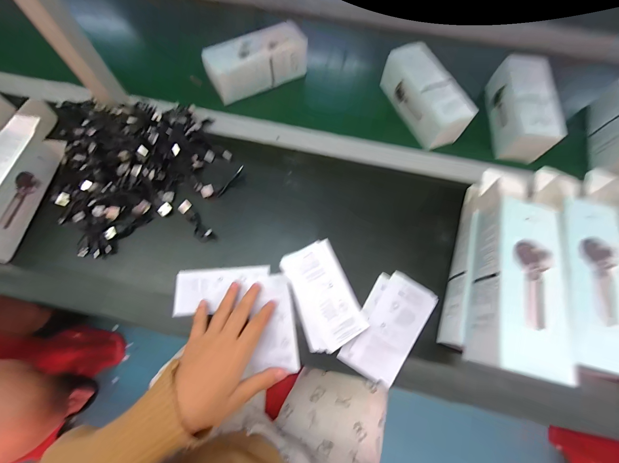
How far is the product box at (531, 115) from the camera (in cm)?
43.4
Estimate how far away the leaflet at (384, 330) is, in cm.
34.3
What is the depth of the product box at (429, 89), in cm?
43.7
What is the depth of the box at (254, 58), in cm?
46.4
